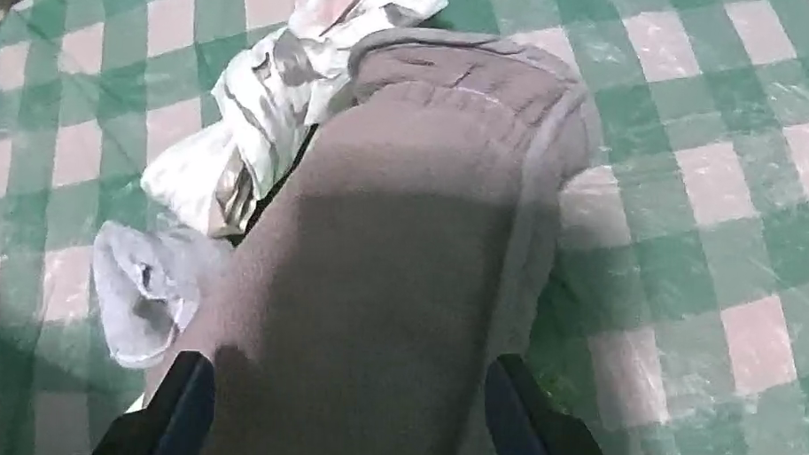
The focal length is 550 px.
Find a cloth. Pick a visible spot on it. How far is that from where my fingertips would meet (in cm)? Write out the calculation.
Where the fingertips would meet: pixel (353, 378), depth ~ 12.9 cm
Cloth: pixel (151, 280), depth ~ 18.0 cm
Forward = object depth - fingertip depth = 18.0 - 12.9 = 5.1 cm
Right of the fingertips ~ -6.9 cm
Down from the fingertips ~ -1.8 cm
Straight-line distance = sqrt(forward**2 + right**2 + down**2) = sqrt(5.1**2 + (-6.9)**2 + (-1.8)**2) = 8.8 cm
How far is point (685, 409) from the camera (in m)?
0.164
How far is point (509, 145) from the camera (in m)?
0.159
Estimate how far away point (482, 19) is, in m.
0.234
